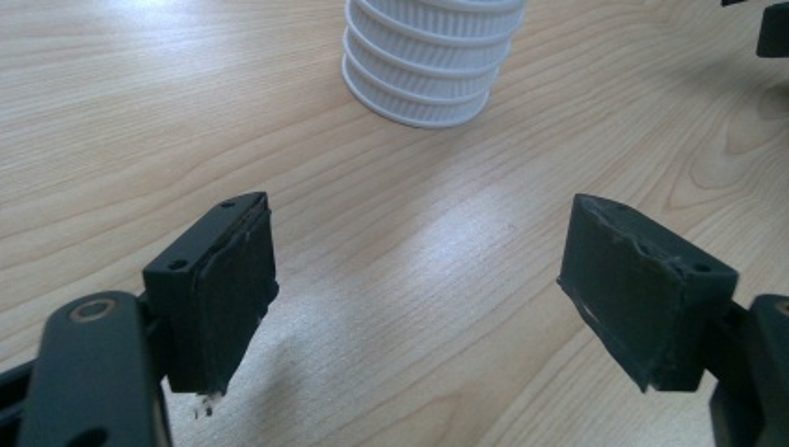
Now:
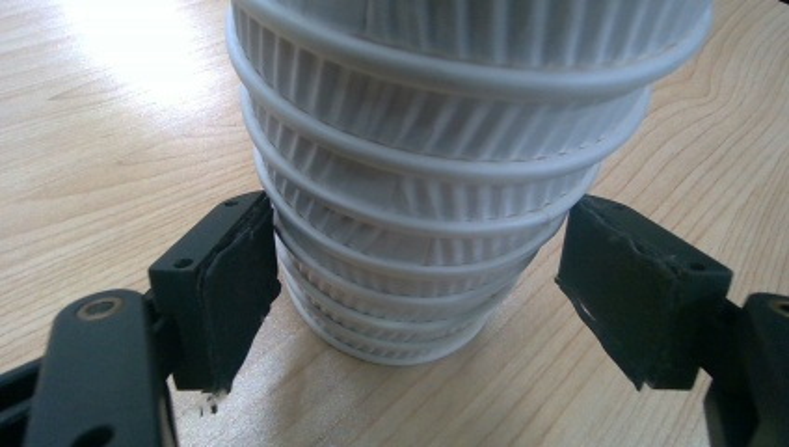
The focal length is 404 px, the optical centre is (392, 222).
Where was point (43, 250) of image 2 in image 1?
[180, 40]
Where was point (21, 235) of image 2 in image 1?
[164, 30]
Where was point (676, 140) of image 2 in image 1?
[633, 45]
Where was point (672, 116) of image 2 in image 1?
[634, 31]
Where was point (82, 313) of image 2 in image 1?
on the gripper
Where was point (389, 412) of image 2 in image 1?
[408, 147]
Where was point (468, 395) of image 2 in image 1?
[459, 147]
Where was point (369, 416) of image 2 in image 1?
[395, 146]
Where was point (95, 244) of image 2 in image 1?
[213, 41]
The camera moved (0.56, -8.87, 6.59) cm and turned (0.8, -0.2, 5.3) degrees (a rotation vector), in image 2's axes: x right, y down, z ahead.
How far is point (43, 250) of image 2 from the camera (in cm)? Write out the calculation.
In image 1: (180, 40)
Lens distortion: small
Without the rotation = (180, 40) rotated by (-0.8, 0.2, -5.3) degrees = (168, 67)
Parallax in y = 67 − 250 = -183 px
Pixels from centre = 67 − 222 = -155 px
Depth = (focal length × move down − pixels from centre × move ahead) / parallax = (404 × (-8.87) − (-155) × 6.59) / (-183) = (-3583.48 − (-1021.45)) / (-183) = -2562.03 / (-183) = 14.0 cm
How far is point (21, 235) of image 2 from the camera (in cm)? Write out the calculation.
In image 1: (164, 30)
Lens distortion: small
Without the rotation = (164, 30) rotated by (-0.8, 0.2, -5.3) degrees = (151, 59)
Parallax in y = 59 − 235 = -176 px
Pixels from centre = 59 − 222 = -163 px
Depth = (focal length × move down − pixels from centre × move ahead) / parallax = (404 × (-8.87) − (-163) × 6.59) / (-176) = (-3583.48 − (-1074.17)) / (-176) = -2509.31 / (-176) = 14.3 cm
